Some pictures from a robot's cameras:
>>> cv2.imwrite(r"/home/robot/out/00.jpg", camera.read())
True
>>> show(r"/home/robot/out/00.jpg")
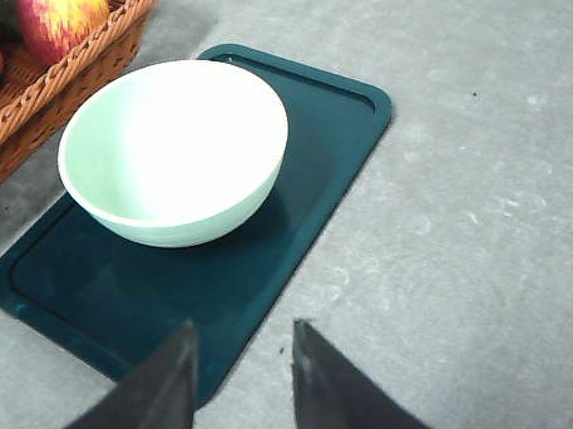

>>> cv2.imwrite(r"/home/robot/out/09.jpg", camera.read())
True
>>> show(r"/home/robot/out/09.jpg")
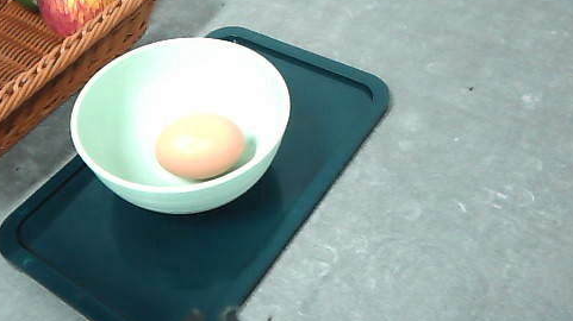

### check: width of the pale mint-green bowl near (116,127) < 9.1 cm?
no

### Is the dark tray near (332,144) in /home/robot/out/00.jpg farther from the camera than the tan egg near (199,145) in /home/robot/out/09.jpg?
yes

